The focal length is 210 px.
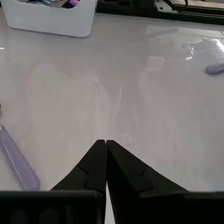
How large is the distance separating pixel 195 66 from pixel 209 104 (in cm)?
10.4

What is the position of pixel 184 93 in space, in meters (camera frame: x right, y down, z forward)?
(0.115, -0.030, 0.357)

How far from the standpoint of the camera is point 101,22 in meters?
0.500

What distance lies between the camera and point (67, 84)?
32.6 cm

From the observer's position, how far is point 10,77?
0.316 m

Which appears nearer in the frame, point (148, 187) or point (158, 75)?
point (148, 187)

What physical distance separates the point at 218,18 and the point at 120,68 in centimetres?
35.5

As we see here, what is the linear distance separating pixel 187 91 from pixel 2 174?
29.8 cm

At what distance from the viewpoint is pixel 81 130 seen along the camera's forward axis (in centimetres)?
26.8

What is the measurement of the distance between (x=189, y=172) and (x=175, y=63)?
232 millimetres

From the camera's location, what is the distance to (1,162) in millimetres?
217

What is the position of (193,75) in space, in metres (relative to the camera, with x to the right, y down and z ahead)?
(0.143, -0.064, 0.398)

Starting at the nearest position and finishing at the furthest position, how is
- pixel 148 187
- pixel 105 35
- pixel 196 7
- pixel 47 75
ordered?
pixel 148 187
pixel 47 75
pixel 105 35
pixel 196 7

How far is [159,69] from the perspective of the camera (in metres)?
0.393

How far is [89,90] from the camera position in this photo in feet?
1.061

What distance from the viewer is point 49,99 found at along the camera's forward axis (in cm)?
29.7

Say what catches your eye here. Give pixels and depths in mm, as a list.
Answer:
- lilac-handled spoon (2, 135): 238 mm
- tray (51, 13): 382 mm

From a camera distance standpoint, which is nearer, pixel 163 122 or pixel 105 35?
pixel 163 122
